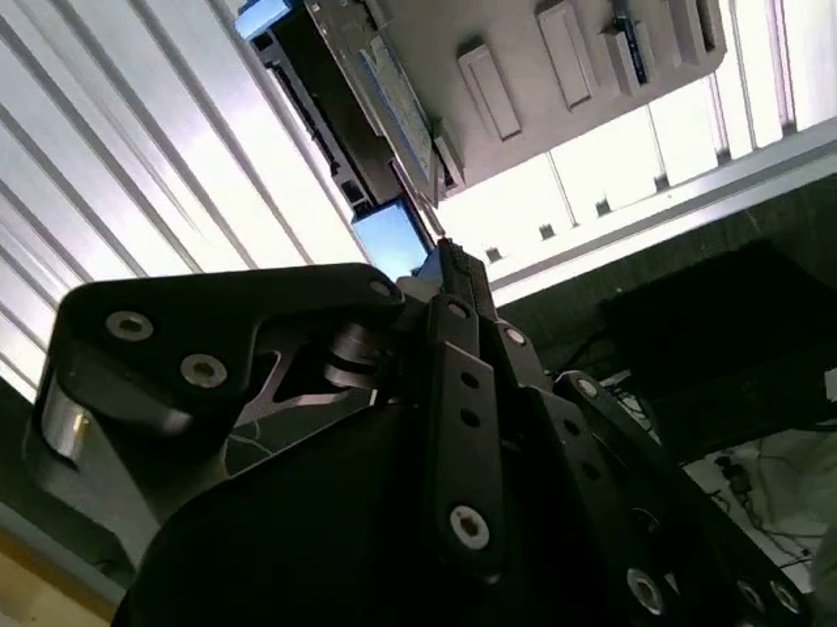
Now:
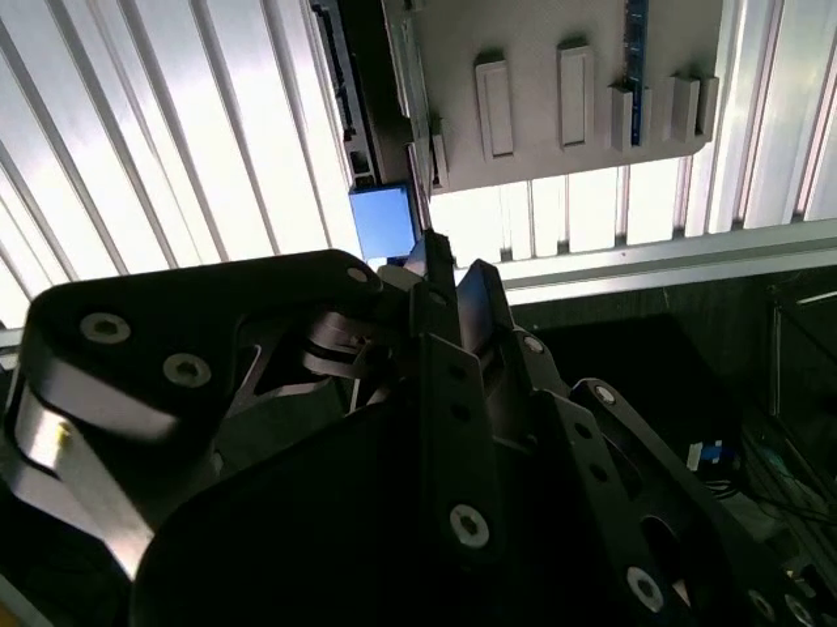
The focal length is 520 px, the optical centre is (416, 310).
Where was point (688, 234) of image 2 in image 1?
[735, 155]
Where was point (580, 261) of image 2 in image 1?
[625, 217]
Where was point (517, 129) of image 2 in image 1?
[518, 106]
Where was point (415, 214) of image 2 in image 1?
[419, 225]
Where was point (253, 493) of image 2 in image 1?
on the gripper
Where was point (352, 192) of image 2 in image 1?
[354, 220]
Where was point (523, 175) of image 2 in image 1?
[538, 149]
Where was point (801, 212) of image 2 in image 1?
out of view
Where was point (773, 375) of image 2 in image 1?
out of view
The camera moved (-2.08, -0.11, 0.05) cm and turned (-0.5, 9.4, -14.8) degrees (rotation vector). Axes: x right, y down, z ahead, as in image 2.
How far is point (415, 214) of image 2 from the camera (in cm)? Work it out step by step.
Match in image 1: (419, 225)
Lens distortion: small
Corrected for the turn = (419, 225) rotated by (0.5, -9.4, 14.8) degrees = (357, 212)
Shift in x = 357 − 415 = -58 px
Pixels from centre = 357 − 416 = -59 px
Depth = (focal length × move right − pixels from centre × move ahead) ÷ shift = (520 × (-2.08) − (-59) × 0.05) ÷ (-58) = (-1081.6 − (-2.95)) ÷ (-58) = -1078.65 ÷ (-58) = 18.6 cm
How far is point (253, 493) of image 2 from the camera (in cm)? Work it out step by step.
Match in image 1: it moves with the camera, so can't triangulate
Depth ≈ 6.6 cm
